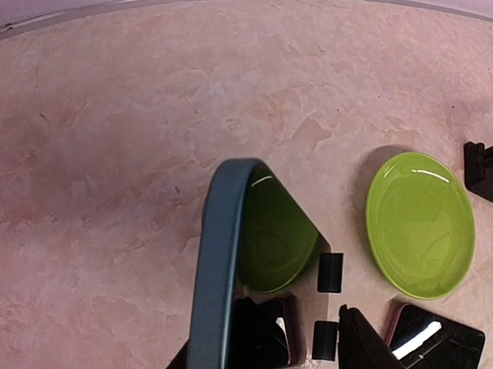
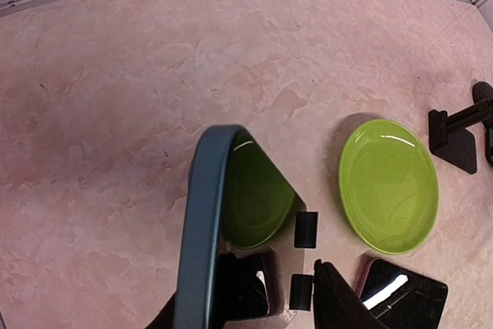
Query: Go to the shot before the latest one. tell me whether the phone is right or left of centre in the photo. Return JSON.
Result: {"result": "right"}
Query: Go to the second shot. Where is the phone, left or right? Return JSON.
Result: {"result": "right"}
